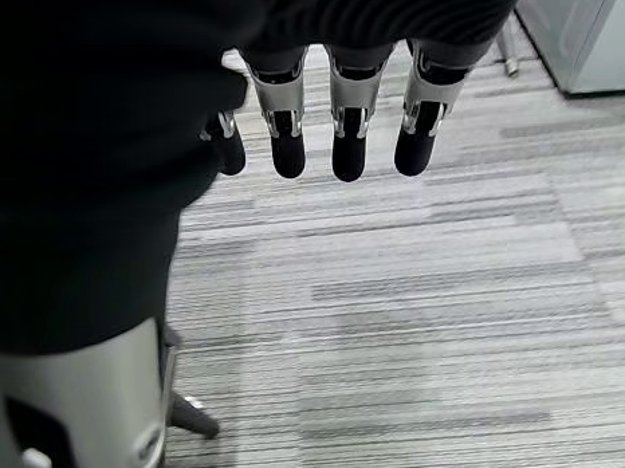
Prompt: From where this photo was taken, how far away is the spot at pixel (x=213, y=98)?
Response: I'd say 59 mm.

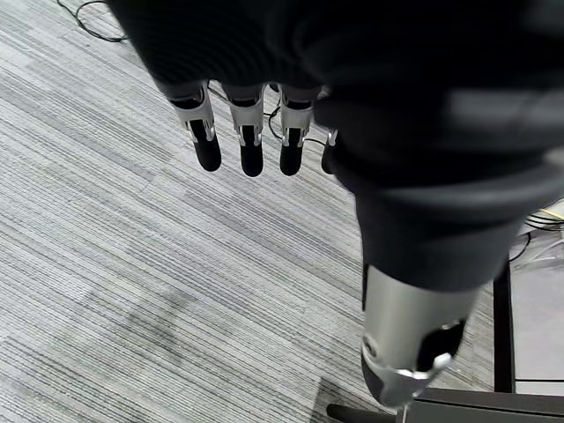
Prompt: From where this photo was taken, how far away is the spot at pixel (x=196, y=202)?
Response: I'd say 657 mm.

